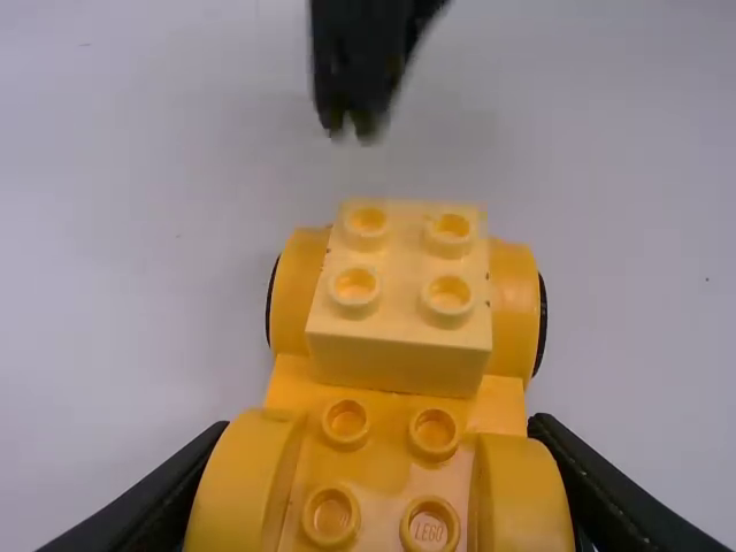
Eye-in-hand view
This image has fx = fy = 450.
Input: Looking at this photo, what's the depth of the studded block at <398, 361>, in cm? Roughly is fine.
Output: 8 centimeters
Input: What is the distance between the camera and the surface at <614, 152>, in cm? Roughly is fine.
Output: 17 centimeters
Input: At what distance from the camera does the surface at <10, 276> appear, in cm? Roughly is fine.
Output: 13 centimeters
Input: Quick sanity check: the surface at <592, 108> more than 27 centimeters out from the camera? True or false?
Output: False
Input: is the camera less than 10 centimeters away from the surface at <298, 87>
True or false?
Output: False
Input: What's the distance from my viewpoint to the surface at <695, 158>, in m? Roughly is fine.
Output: 0.17 meters
